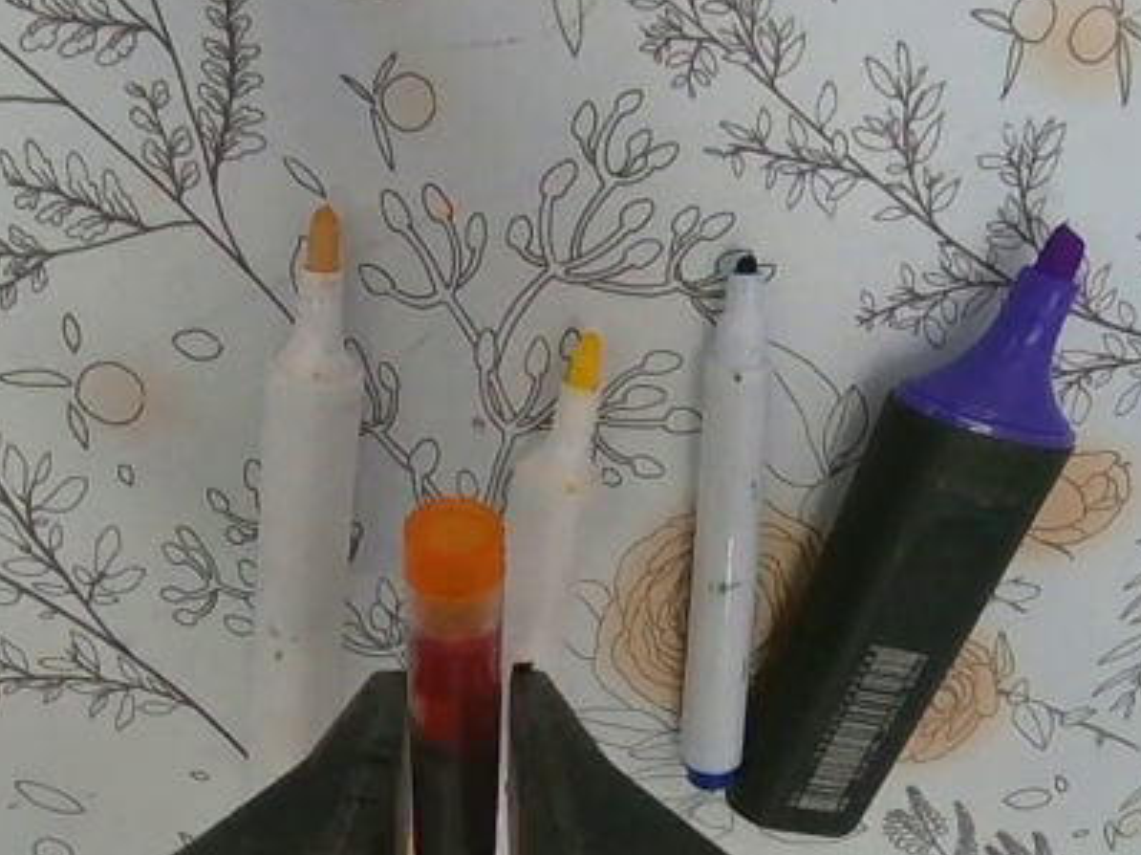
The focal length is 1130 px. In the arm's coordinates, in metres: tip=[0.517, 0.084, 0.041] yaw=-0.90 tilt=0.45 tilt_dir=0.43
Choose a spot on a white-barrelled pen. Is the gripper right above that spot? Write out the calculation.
White-barrelled pen: pixel (735, 403)
Spot straight below the gripper: (460, 691)
Gap right in the image ≈ 0.040 m
Gap up in the image ≈ 0.033 m
Image right, in the arm's axes = (cos(yaw), sin(yaw)) = (cos(-0.90), sin(-0.90)) = (0.622, -0.783)
Image up, in the arm's axes = (-sin(yaw), cos(yaw)) = (0.783, 0.622)
Move = gap right * image right + gap up * image up = 0.040 * (0.622, -0.783) + 0.033 * (0.783, 0.622) = (0.051, -0.011) m
New position = tip + move = (0.517, 0.084) + (0.051, -0.011) = (0.568, 0.073) m
Length of the move = sqrt(0.051^2 + (-0.011)^2) = 0.052 m
Lined up (within 0.02 m)? 0.052 >= 0.02, so no
